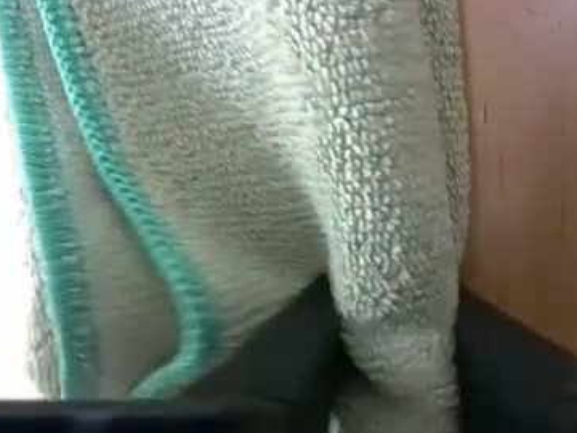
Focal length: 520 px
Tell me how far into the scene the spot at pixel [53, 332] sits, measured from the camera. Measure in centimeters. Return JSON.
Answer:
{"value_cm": 11.0}
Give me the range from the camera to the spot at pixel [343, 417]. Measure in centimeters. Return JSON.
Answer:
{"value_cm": 8.9}
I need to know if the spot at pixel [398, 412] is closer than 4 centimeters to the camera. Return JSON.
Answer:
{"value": false}
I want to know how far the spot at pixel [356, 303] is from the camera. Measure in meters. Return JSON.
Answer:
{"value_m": 0.083}
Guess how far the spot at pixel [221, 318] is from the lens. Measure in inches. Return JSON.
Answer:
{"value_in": 4.1}
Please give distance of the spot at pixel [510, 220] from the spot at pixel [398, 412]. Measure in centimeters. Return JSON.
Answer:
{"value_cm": 3.7}
